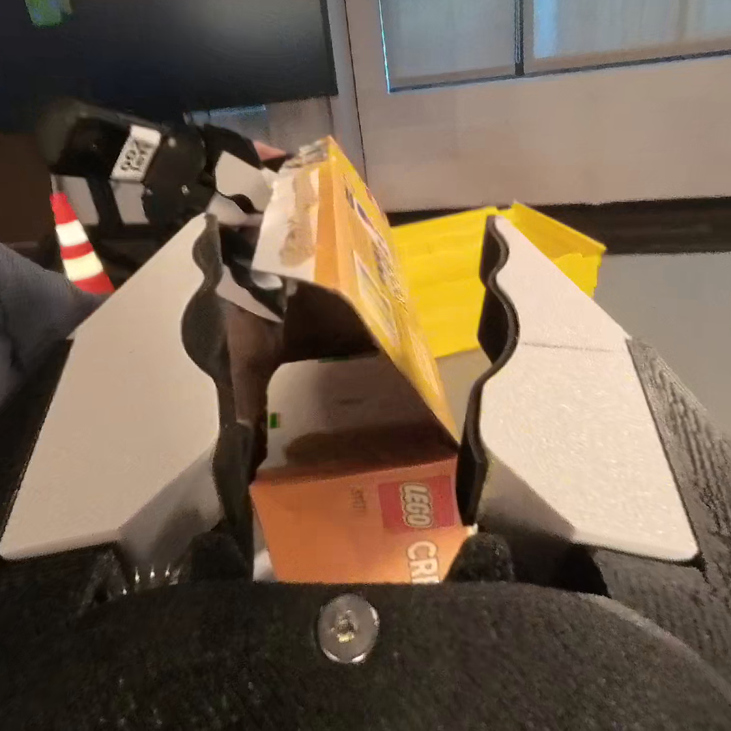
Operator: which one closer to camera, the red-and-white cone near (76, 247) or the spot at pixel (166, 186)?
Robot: the spot at pixel (166, 186)
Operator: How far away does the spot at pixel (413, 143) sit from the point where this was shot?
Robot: 2819 mm
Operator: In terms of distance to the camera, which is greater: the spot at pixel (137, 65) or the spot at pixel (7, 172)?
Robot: the spot at pixel (7, 172)
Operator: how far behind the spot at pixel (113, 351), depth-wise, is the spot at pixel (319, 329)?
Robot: 196 mm
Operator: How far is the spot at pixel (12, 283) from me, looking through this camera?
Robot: 394 mm
